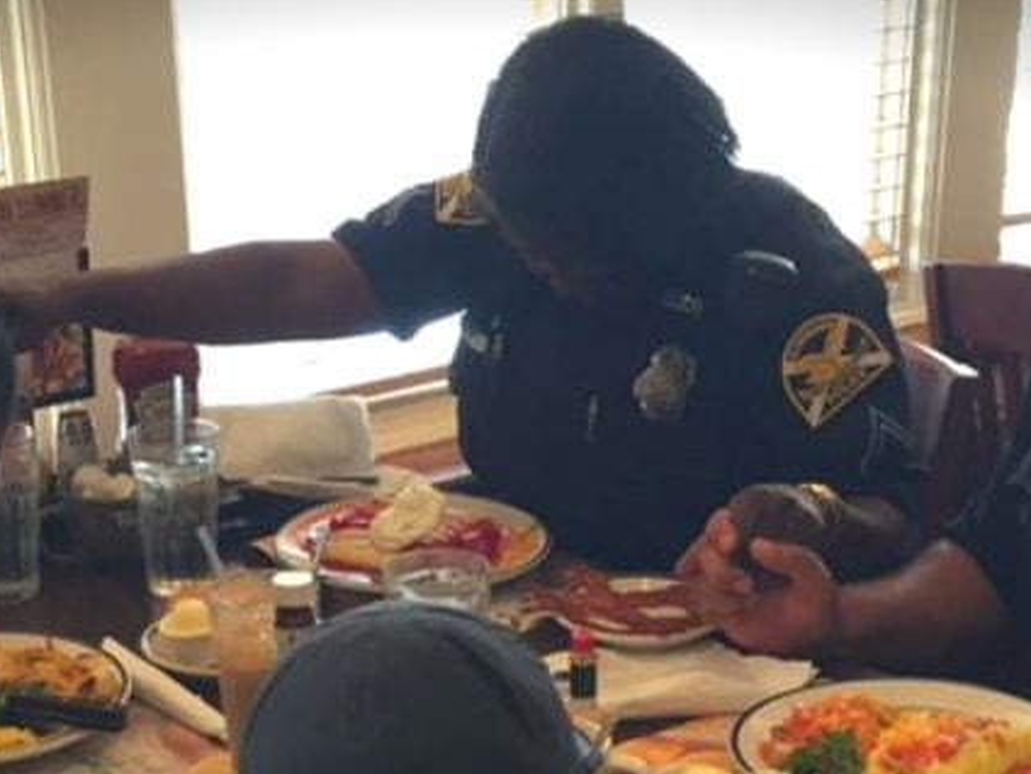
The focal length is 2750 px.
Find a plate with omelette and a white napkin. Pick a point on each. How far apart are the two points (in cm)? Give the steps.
Plate with omelette: pixel (910, 738), depth ≈ 217.0 cm
White napkin: pixel (689, 680), depth ≈ 232.9 cm
Difference across the image ≈ 16.8 cm
Depth difference = 232.9 - 217.0 = 15.9 cm
Straight-line distance = sqrt(difference across the image^2 + depth difference^2) = sqrt(16.8^2 + 15.9^2) = 23.1 cm
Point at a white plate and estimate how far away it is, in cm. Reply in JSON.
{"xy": [922, 694], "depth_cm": 229.3}
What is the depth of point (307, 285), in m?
2.994
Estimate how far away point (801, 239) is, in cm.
274.0
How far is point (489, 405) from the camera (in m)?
2.934
